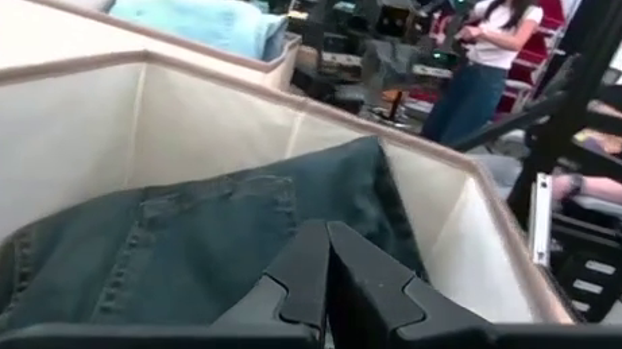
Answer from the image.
[INFO] depth to pixel (x=263, y=295): 7 cm
[INFO] depth to pixel (x=591, y=348): 4 cm
[INFO] depth to pixel (x=162, y=4): 58 cm
